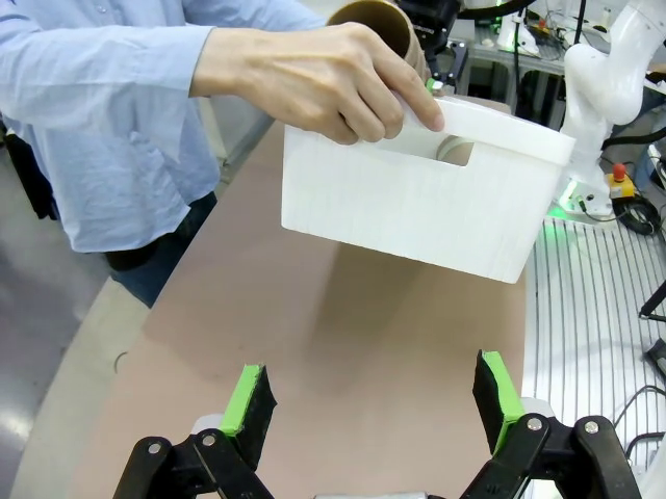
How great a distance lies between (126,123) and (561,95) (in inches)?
83.86

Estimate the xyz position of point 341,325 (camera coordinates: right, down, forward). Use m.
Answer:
(0.011, 0.102, 0.550)

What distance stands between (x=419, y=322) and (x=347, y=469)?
23.5cm

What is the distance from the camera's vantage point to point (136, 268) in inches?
26.10

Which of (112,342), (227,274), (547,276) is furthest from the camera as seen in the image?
(112,342)

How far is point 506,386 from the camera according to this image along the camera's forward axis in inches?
4.14

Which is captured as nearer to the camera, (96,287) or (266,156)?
(266,156)

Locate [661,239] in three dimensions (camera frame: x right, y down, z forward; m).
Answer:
(0.911, -0.048, 0.768)

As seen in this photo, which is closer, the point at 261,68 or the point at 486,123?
the point at 261,68

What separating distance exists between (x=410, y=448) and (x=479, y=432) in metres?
0.093

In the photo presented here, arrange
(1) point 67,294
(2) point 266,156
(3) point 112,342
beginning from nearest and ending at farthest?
(2) point 266,156
(3) point 112,342
(1) point 67,294

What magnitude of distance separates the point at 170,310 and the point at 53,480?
1.390 metres

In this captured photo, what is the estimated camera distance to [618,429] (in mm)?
502

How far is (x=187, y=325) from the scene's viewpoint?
56.7 centimetres

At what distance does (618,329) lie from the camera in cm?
62.9

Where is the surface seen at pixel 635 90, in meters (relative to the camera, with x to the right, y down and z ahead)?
(0.598, -0.330, 0.524)

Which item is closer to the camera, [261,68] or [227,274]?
[261,68]

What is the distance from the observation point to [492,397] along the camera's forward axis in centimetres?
10.6

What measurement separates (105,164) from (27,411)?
167.3 centimetres

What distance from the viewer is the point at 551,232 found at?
31.91 inches

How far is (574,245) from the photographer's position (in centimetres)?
77.8

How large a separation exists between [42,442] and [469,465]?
181.1 cm

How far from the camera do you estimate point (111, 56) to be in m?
0.233
